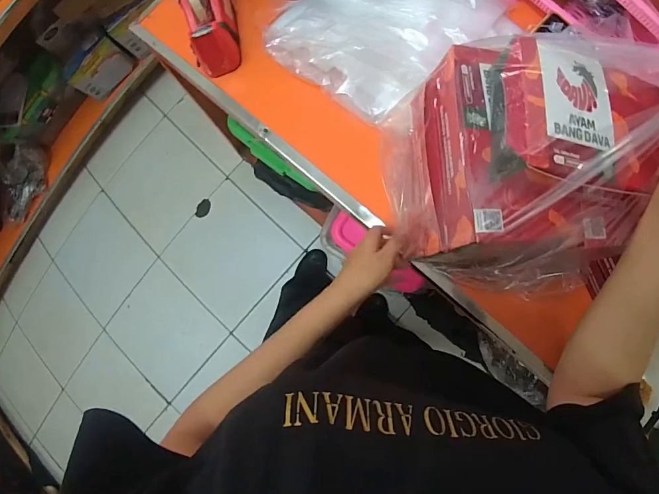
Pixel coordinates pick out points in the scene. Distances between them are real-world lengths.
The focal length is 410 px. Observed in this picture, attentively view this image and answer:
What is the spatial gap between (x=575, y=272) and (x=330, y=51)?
47.4cm

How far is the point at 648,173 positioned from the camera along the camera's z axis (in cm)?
24.2

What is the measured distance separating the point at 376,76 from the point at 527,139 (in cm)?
34.7

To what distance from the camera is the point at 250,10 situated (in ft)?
1.890

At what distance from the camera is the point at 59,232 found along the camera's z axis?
59.08 inches

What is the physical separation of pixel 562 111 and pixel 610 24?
0.533 metres

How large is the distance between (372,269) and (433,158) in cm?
14.5

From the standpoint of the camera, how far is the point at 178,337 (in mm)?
1427

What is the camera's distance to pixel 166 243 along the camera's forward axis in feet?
4.850

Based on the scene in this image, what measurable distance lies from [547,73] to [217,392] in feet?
1.373

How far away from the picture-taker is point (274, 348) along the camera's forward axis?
40.4 cm

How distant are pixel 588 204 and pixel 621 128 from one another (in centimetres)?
7.7

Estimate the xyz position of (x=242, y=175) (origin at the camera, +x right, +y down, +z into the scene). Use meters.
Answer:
(-0.331, -0.266, 1.493)

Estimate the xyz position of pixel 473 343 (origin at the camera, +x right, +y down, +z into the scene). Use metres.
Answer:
(0.476, 0.324, 1.269)

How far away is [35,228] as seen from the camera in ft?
4.742

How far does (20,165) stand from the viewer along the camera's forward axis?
1223 millimetres

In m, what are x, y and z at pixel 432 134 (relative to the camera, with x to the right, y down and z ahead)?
(0.092, -0.101, 0.349)

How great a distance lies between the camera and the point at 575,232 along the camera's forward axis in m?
0.301
